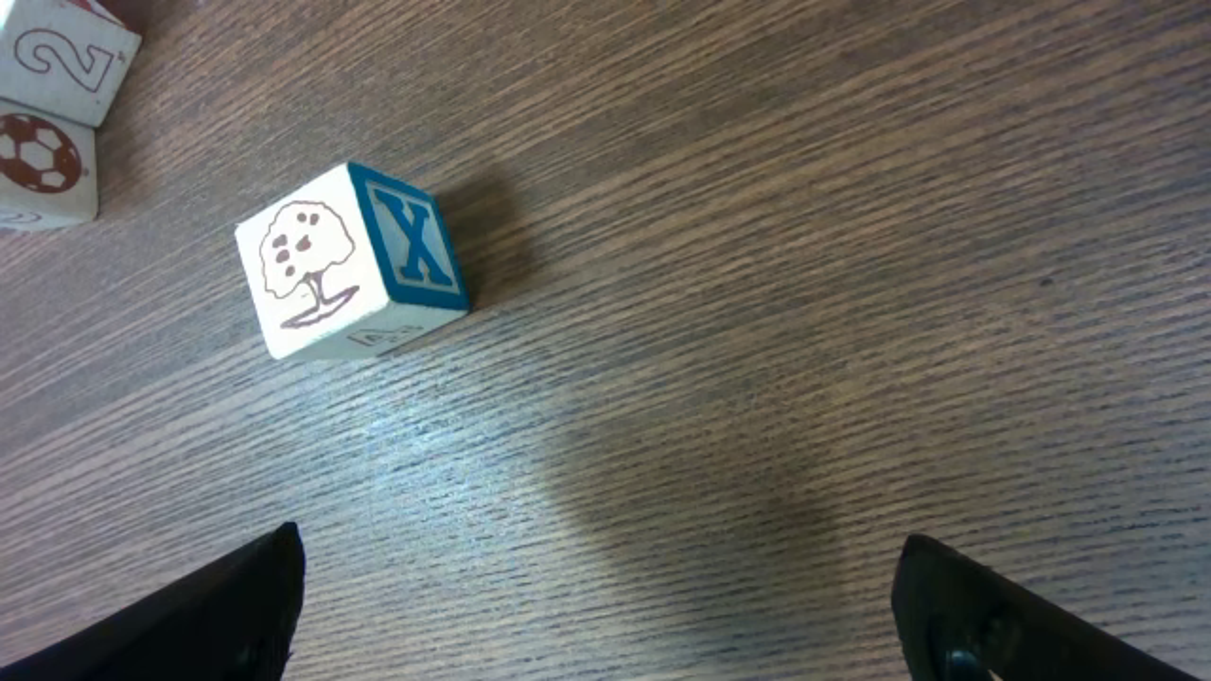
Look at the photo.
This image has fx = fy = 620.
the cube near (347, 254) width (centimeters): 4
